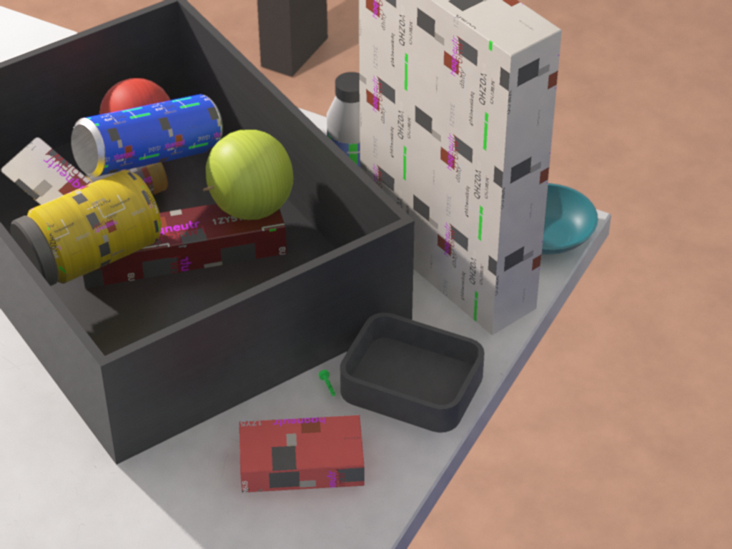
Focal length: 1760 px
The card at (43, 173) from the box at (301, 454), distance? 1.3 ft
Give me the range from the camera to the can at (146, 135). 5.1 ft
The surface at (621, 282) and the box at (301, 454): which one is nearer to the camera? the box at (301, 454)
